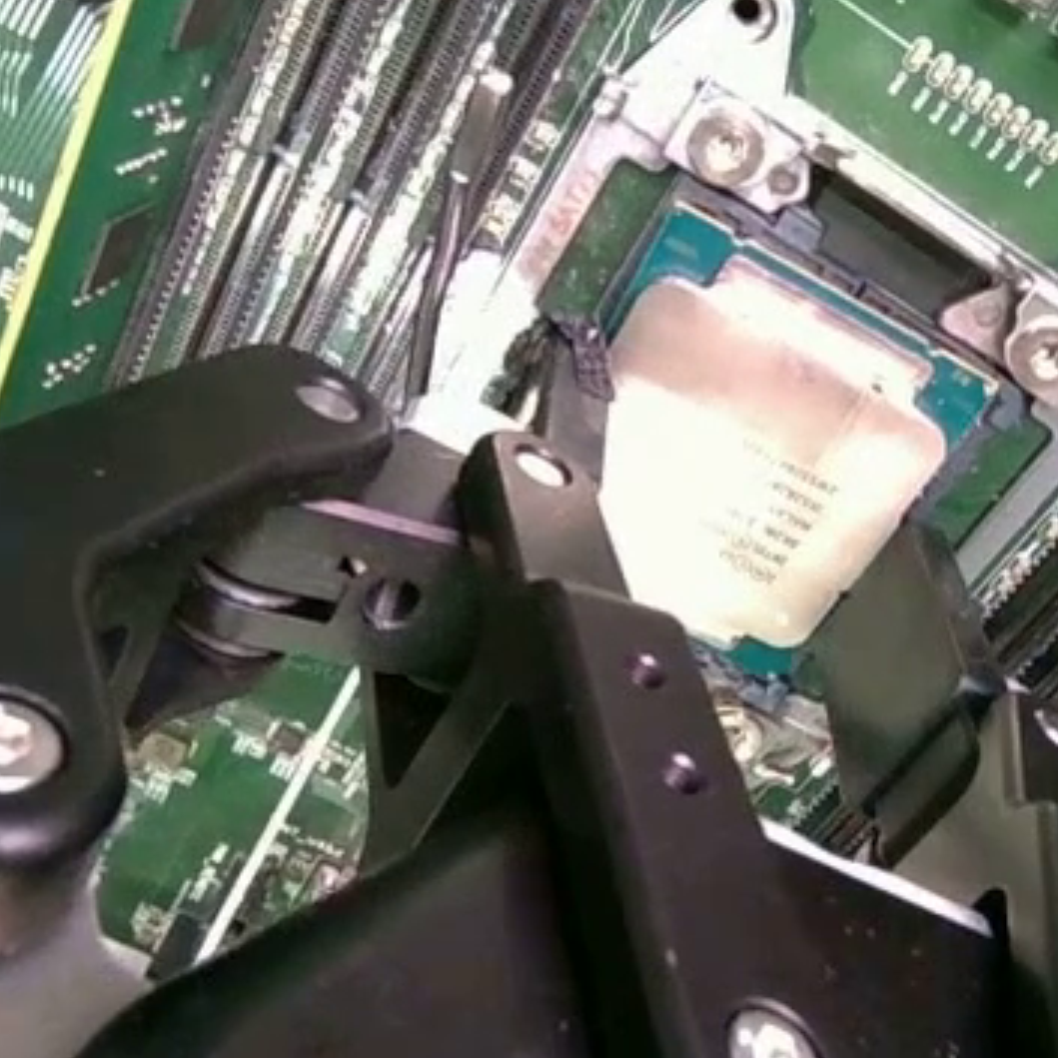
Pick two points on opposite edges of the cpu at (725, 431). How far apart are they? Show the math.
Physical span ≈ 4.2 cm
Edge pixels: (616, 364), (889, 532)
Span in pixels = √((889 − 616)² + (532 − 364)²) = 321 px
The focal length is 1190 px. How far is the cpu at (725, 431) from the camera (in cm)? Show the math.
Depth = focal length × physical span / span in pixels = 1190 × 4.2 / 321 = 15.6 cm
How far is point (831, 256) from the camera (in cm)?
14.4
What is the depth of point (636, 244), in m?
0.145
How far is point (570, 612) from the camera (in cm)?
9.1
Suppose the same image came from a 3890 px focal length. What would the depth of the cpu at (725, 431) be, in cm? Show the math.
Depth = focal length × physical span / span in pixels = 3890 × 4.2 / 321 = 50.9 cm
